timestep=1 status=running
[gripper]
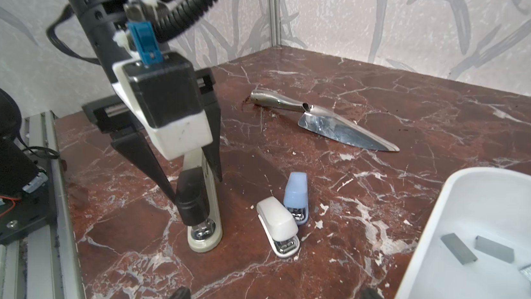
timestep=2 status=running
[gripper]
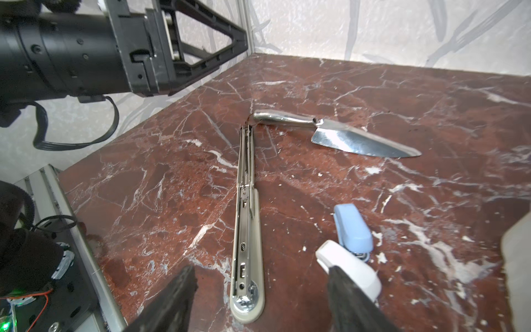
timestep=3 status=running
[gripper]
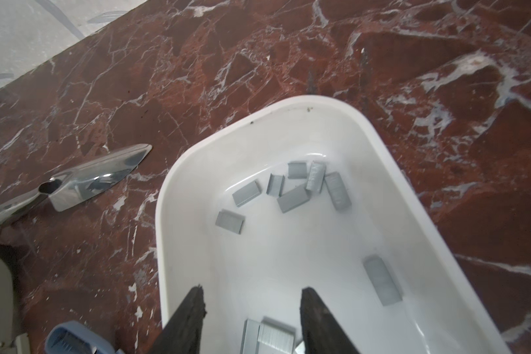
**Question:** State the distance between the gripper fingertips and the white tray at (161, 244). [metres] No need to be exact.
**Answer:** 0.09

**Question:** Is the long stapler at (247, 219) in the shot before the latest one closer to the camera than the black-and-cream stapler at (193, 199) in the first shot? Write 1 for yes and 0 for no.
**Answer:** 0

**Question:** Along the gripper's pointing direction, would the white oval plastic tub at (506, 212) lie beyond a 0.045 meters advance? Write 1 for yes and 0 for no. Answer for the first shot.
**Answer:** 1

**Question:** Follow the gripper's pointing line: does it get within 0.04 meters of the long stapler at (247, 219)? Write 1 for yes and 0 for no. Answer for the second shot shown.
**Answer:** 0

